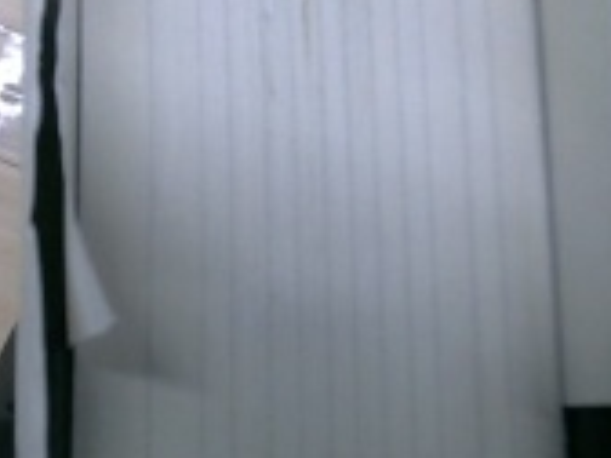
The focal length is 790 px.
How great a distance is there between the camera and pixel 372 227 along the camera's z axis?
0.07 metres

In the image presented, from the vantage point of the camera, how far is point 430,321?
0.228 ft

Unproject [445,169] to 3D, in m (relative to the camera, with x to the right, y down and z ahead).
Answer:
(0.012, -0.005, 0.072)

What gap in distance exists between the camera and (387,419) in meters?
0.07

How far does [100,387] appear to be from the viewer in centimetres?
6.5

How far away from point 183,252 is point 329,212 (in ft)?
0.04

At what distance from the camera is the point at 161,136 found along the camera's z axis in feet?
0.23

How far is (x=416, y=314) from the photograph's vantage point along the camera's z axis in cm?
6.9

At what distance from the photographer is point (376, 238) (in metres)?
0.07

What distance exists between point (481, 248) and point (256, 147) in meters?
0.02

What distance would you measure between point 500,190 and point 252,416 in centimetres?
2.9

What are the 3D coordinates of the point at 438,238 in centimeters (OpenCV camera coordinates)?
(1.1, 0.1, 7.1)

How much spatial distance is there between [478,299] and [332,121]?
0.02 m

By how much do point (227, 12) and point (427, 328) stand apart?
3.3 cm

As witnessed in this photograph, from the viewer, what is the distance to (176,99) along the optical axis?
2.74 inches

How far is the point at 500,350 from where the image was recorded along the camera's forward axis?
7.0 centimetres

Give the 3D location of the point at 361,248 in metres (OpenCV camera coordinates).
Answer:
(0.005, 0.002, 0.070)
